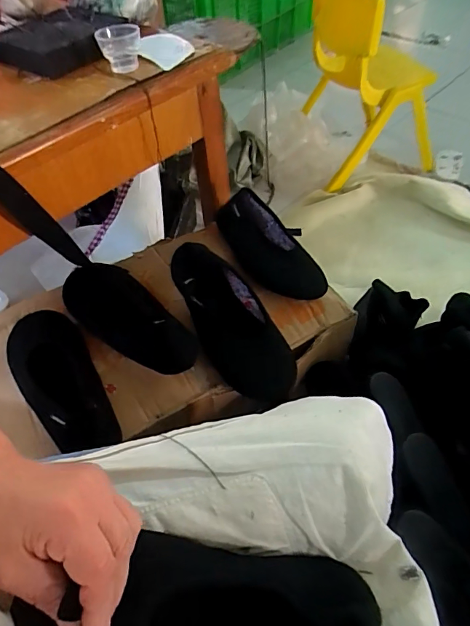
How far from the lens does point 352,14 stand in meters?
1.096

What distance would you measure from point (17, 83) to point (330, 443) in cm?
59.7

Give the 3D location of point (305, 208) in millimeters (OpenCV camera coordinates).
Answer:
(206, -306, 1221)

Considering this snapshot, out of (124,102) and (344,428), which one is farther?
(124,102)

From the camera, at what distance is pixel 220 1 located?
63.11 inches

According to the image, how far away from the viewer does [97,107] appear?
0.495 metres

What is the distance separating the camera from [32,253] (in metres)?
1.049

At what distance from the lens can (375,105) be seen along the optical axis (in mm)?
1117

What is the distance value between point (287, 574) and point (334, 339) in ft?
1.259

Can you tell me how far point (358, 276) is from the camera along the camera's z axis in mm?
1106

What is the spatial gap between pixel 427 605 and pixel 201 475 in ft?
0.668

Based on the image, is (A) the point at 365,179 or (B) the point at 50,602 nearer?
(B) the point at 50,602

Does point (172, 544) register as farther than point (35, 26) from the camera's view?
No

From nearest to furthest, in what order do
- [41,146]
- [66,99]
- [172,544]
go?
[172,544] < [41,146] < [66,99]

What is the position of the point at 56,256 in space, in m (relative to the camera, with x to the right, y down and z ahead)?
(-0.451, -0.144, 1.050)

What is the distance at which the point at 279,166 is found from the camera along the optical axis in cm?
128.0

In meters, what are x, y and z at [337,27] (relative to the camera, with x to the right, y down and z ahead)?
(0.283, -0.791, 1.153)

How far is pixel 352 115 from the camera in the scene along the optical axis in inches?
62.75

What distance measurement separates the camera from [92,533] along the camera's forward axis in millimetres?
241

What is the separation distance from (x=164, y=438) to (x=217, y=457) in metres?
0.059

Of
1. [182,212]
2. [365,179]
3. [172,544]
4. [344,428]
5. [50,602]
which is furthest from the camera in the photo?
[365,179]

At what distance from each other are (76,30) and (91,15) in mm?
57

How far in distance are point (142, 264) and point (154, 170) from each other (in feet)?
1.218
